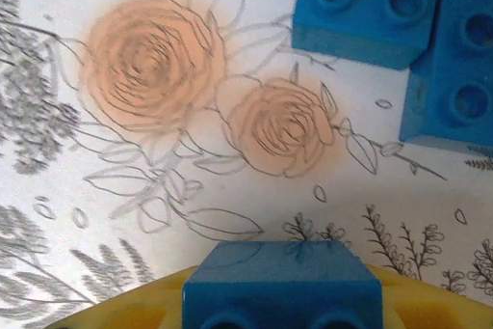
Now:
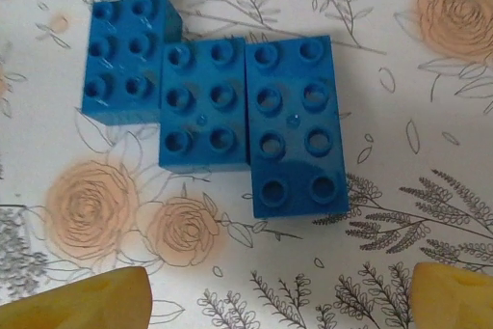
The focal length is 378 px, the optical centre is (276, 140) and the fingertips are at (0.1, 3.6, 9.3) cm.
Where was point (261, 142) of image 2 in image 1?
[469, 24]
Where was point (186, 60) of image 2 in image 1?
out of view
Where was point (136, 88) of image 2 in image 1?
out of view
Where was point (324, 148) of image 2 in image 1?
out of view
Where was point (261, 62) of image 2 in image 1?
out of view
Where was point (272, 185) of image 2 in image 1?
[469, 92]
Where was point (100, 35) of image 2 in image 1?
out of view
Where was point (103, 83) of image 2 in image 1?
out of view
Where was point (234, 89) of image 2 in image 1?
out of view
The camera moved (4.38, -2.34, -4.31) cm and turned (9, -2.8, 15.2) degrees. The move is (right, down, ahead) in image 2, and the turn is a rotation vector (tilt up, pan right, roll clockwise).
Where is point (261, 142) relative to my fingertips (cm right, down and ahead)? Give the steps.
In image 1: (469, 24)
Lens distortion: small
Without the rotation = (469, 24) rotated by (-9, 2.8, -15.2) degrees = (454, 37)
Parallax in x = 454 − 261 = 193 px
Pixels from centre = 454 − 276 = 178 px
Depth = (focal length × move right − pixels from centre × move ahead) ÷ parallax = (378 × 4.38 − 178 × (-4.31)) ÷ 193 = (1655.64 − (-767.18)) ÷ 193 = 2422.82 ÷ 193 = 12.6 cm
Right of the camera = (x − centre x) × depth ÷ focal length = (261 − 276) × 12.6 ÷ 378 = -0.5 cm
Down from the camera = (y − centre y) × depth ÷ focal length = (142 − 140) × 12.6 ÷ 378 = 0.1 cm
From the fingertips = (right, down, depth) − fingertips = (-0.5, 0.1, 12.6) − (0.1, 3.6, 9.3) = (-0.6, -3.5, 3.3) cm
Would the fingertips close on that exact spot? no
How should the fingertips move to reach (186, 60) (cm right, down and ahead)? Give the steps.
In image 1: out of view, so can't triangulate
Depth by eye ≈ 13.6 cm
Right of the camera = (x − centre x) × depth ÷ focal length = (186 − 276) × 13.6 ÷ 378 = -3.2 cm
Down from the camera = (y − centre y) × depth ÷ focal length = (60 − 140) × 13.6 ÷ 378 = -2.9 cm
From the fingertips = (right, down, depth) − fingertips = (-3.2, -2.9, 13.6) − (0.1, 3.6, 9.3) = (-3.3, -6.5, 4.3) cm
Would the fingertips close on that exact spot? no
